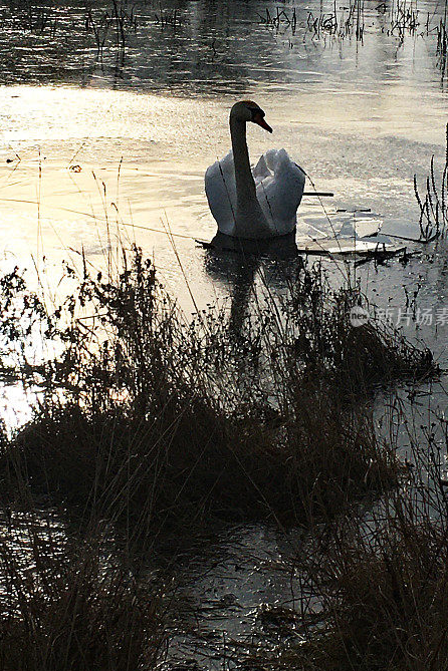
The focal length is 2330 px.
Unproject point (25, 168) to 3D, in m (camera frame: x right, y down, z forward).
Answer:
(-1.77, -1.50, 20.88)

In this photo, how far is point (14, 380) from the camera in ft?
39.5

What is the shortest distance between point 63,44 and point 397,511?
28.3 meters

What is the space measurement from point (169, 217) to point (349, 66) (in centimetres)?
1554

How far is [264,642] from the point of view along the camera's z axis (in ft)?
25.4

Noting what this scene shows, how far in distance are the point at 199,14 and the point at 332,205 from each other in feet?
80.7

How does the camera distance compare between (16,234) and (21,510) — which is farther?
(16,234)

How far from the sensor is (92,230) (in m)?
17.3

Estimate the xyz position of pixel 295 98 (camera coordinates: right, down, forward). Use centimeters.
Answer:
(86, -285, 2805)

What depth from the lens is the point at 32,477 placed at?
9.95 metres

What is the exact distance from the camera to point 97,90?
93.8 feet

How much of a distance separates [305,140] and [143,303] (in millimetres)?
12835

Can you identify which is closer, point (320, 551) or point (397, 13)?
point (320, 551)

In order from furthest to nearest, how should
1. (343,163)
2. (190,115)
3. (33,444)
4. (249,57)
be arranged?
(249,57) > (190,115) > (343,163) > (33,444)

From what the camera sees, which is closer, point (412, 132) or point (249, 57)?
point (412, 132)

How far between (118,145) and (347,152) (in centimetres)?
224

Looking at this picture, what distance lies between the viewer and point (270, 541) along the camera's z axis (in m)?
9.07

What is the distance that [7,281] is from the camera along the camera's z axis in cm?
1297

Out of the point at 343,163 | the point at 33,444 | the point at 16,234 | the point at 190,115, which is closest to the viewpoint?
the point at 33,444

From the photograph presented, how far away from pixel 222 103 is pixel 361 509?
17844 millimetres

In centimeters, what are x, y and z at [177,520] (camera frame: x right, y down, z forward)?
(-18, 72, 913)

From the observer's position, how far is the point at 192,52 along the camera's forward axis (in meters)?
34.6

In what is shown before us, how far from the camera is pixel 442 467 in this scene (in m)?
10.3
